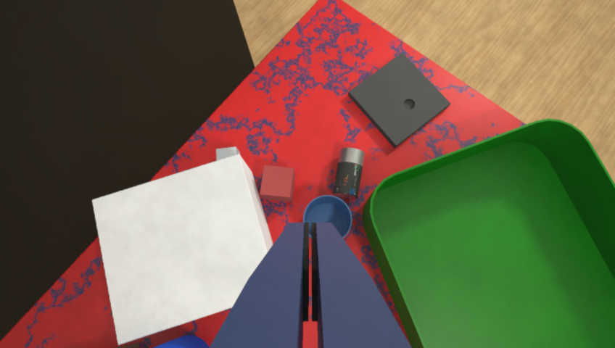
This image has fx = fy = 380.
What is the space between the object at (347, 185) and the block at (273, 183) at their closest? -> 5.2 cm
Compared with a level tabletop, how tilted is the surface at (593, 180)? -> 90°
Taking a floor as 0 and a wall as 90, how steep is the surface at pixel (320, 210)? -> 0°
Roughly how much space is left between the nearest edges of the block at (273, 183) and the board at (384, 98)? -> 13.0 cm
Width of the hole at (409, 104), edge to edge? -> 1.6 cm
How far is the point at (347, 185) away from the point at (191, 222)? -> 19.3 cm
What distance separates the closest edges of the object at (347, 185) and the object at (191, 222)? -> 9.4 cm
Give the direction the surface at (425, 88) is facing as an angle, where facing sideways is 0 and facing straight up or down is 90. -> 90°
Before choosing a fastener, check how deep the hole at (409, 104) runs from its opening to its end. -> 0.6 cm
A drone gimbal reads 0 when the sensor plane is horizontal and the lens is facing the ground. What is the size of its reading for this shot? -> 14°
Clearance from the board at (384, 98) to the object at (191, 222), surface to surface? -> 17.5 cm
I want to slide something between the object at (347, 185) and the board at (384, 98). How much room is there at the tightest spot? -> 4.2 cm
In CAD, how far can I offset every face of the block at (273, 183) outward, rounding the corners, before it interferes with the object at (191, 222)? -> 0.5 cm
